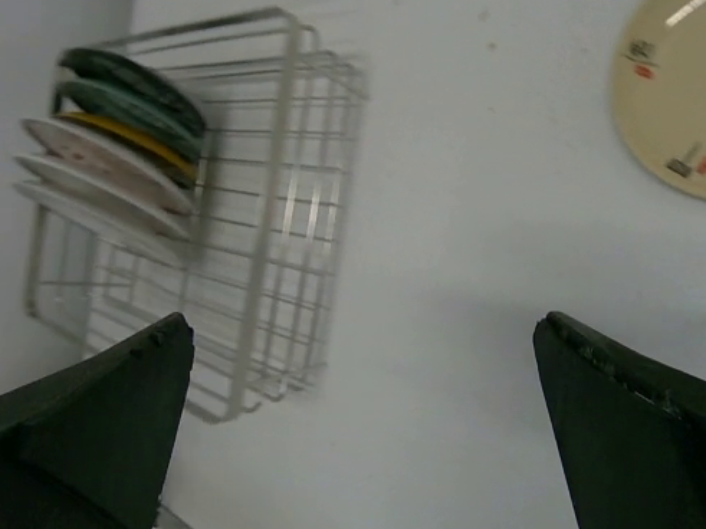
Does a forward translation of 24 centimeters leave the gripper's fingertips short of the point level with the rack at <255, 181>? yes
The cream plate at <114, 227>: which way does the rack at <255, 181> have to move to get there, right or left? left
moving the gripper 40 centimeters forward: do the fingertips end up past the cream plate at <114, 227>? yes
